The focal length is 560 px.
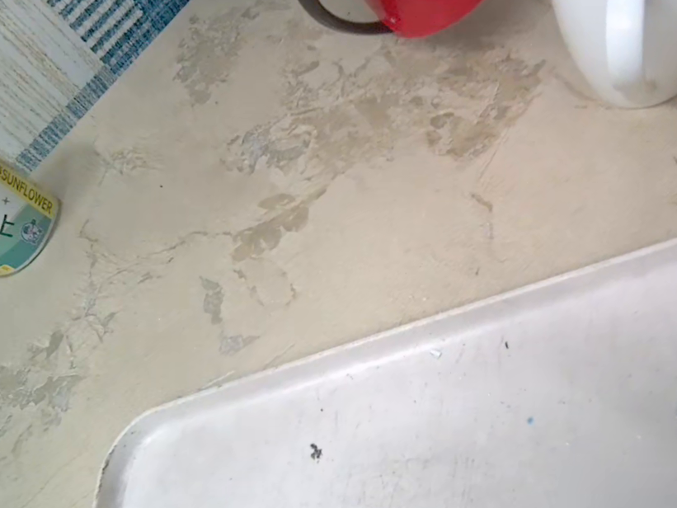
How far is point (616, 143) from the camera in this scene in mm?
275

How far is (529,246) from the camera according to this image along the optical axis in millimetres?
269

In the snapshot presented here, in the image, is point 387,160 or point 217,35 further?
point 217,35

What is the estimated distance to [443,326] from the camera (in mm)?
260

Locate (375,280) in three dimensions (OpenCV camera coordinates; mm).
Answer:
(22, 15, 305)

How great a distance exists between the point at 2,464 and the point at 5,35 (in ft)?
1.337

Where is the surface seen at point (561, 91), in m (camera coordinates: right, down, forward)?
(0.127, -0.085, 0.310)

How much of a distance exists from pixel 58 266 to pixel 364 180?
26.9 cm

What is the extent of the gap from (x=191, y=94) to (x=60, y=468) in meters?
0.300

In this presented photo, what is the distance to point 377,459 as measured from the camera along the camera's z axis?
0.813 feet

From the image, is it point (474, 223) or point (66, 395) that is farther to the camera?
point (66, 395)

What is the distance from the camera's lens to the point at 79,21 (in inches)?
24.80

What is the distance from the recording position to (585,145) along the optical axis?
0.284 m

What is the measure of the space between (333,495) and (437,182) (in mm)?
169

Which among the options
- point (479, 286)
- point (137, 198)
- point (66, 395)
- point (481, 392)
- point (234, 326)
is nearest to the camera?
point (481, 392)

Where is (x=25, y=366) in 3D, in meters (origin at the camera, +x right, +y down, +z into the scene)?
(-0.221, 0.077, 0.418)

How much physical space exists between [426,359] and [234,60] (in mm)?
339

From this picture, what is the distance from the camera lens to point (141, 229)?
0.438m

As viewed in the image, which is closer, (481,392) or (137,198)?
(481,392)

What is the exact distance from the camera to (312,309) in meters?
0.317

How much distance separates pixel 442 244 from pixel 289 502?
5.65 inches

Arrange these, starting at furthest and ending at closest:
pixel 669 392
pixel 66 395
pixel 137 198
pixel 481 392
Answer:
pixel 137 198
pixel 66 395
pixel 481 392
pixel 669 392

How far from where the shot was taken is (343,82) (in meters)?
0.412
